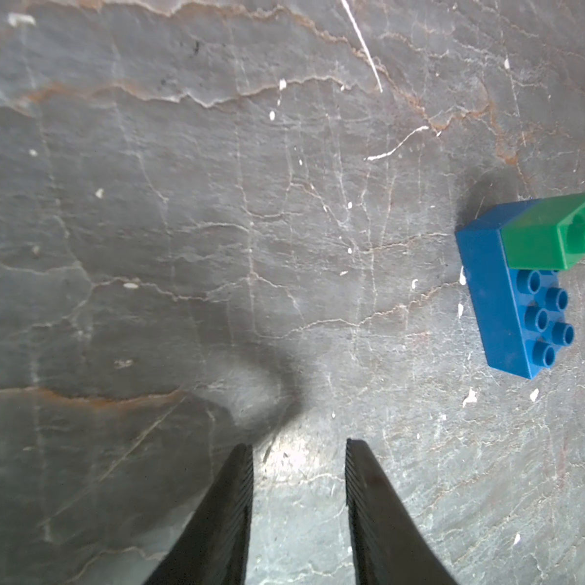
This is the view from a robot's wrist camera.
Would the blue studded plastic brick at (520,299) mostly fit inside a crop of the image's right half? -> Yes
Relative to the small dark green studded brick at (559,230), is steering to the right a move toward or away from it? -> Toward
Does the blue studded plastic brick at (520,299) lie within pixel columns width / 2 to width? -> Yes
